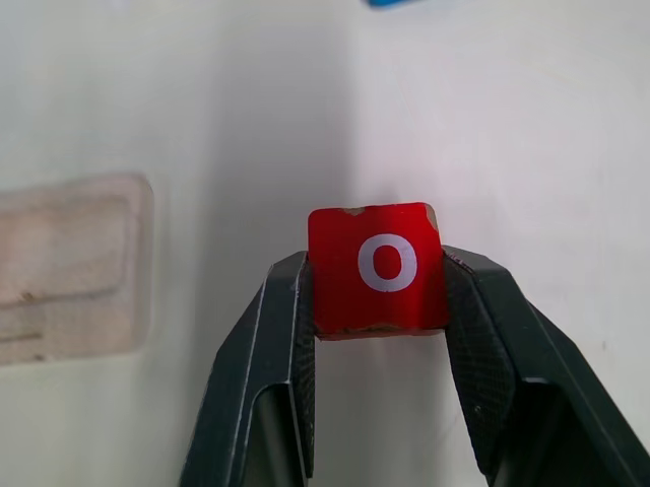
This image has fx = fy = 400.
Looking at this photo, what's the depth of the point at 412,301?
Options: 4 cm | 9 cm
9 cm
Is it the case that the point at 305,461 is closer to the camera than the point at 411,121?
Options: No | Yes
Yes
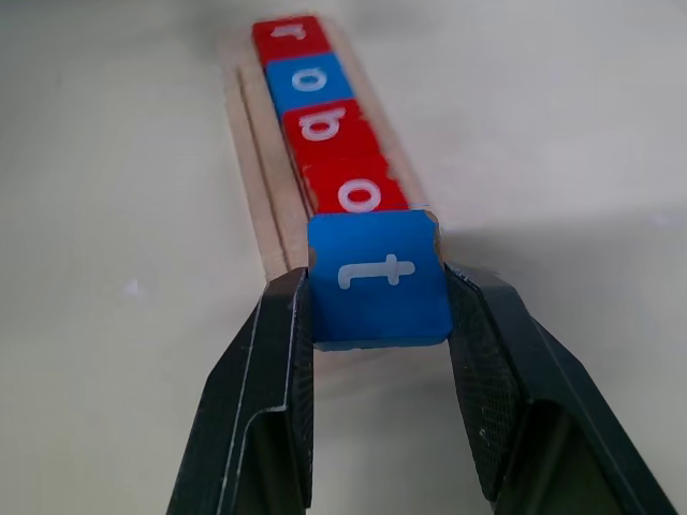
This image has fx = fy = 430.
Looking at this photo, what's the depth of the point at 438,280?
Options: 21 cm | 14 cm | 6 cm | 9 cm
9 cm
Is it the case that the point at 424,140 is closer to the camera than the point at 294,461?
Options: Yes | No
No
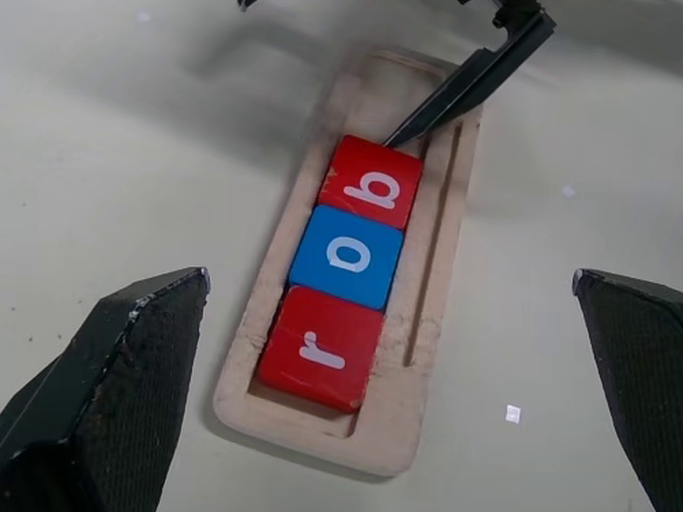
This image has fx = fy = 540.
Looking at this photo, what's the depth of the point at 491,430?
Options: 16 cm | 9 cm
16 cm
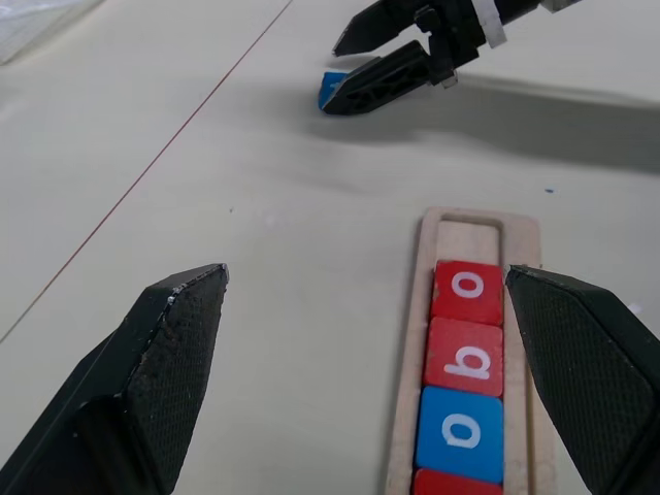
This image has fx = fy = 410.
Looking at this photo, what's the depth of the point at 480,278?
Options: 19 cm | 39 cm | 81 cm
19 cm
